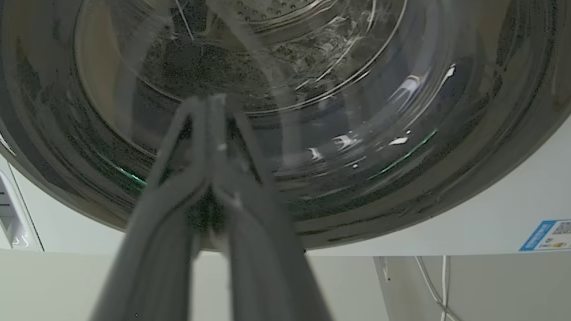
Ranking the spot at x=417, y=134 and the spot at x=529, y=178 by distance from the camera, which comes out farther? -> the spot at x=529, y=178
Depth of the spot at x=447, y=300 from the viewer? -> 121.1 cm
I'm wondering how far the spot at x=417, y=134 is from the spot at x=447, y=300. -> 84.0 cm
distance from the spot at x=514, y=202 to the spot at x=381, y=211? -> 17.0 cm
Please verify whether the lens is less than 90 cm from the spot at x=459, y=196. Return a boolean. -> true
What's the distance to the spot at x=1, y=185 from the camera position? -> 50.5 cm
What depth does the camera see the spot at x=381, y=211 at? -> 52.6 cm
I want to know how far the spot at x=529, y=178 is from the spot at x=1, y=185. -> 56.2 cm
